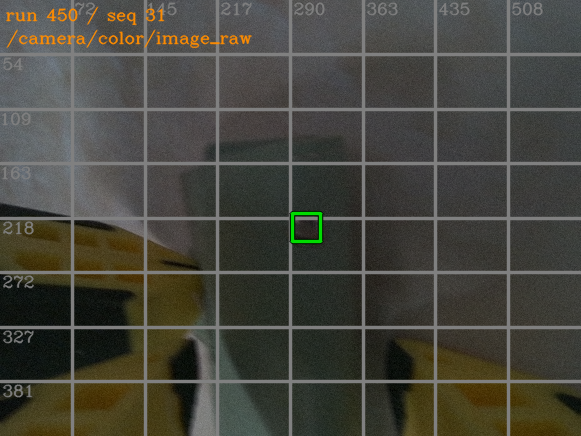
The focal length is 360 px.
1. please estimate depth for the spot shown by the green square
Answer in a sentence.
In camera coordinates, the spot shown by the green square has a depth of 7.2 cm.
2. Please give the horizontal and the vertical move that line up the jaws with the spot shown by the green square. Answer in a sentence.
Lining the jaws up with the spot shown by the green square requires a translation of 0.3 cm right and 4.0 cm up.
